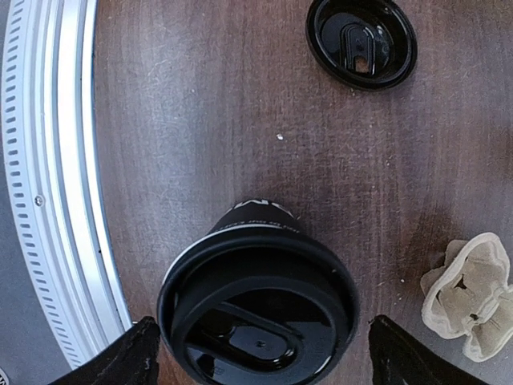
1. Which direction, left or right, aligns the end effector with the black lid at 362,42?
(1) right
(2) left
1
2. In the direction the gripper is pointing, how far off is the black lid at 362,42?
(1) 15 centimetres
(2) 37 centimetres
(3) 24 centimetres
1
